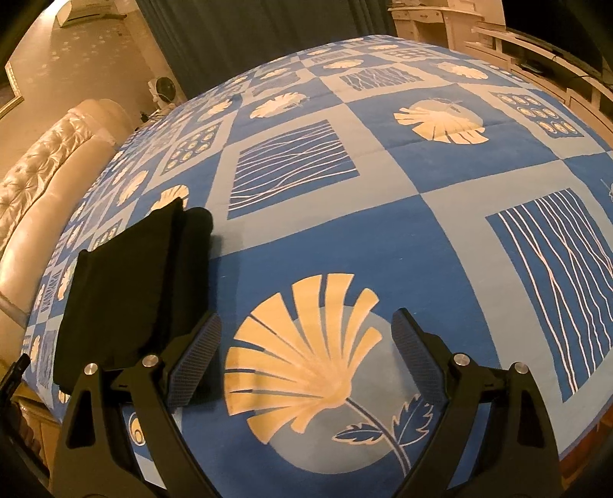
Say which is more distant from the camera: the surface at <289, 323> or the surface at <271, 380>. The surface at <289, 323> sits farther back.
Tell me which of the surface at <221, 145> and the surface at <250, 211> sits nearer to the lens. The surface at <250, 211> is nearer the lens.
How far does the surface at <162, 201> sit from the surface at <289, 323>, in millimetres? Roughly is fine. I'd say 328 mm.
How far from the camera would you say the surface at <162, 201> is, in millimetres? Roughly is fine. Roughly 345 mm.
